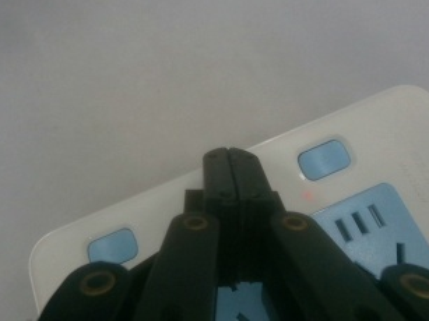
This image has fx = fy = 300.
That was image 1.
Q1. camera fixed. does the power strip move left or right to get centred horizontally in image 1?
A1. left

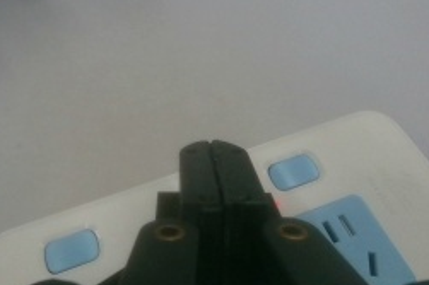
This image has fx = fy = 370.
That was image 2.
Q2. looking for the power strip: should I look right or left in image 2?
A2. right

